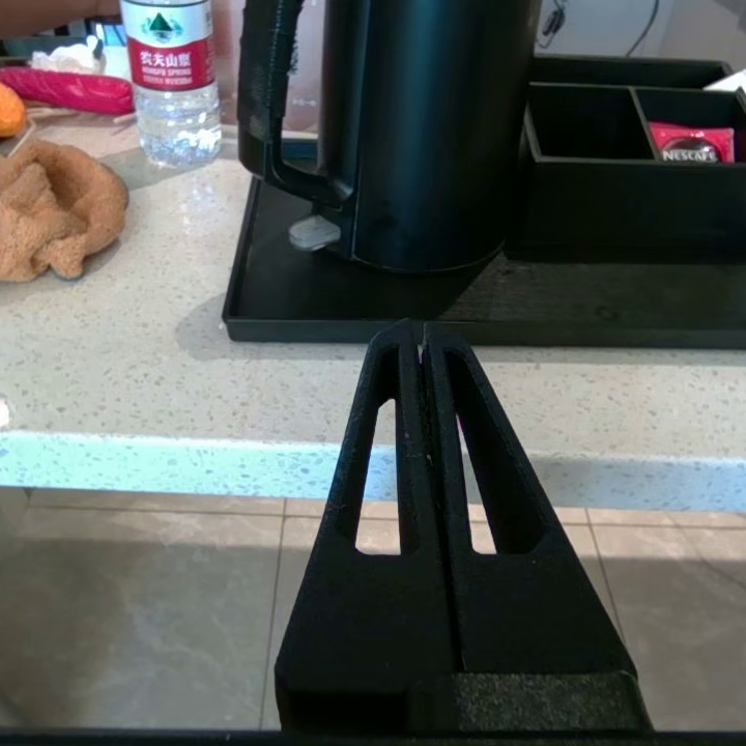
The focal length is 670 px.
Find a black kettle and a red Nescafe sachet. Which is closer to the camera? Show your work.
Black kettle: at (407, 184), depth ≈ 40.6 cm
Red Nescafe sachet: at (688, 143), depth ≈ 49.4 cm
Depths: 40.6 < 49.4
Closer: black kettle
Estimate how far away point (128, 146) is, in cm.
57.9
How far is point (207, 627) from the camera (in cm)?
121.3
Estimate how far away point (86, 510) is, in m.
1.378
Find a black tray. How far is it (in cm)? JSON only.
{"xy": [578, 296], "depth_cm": 43.6}
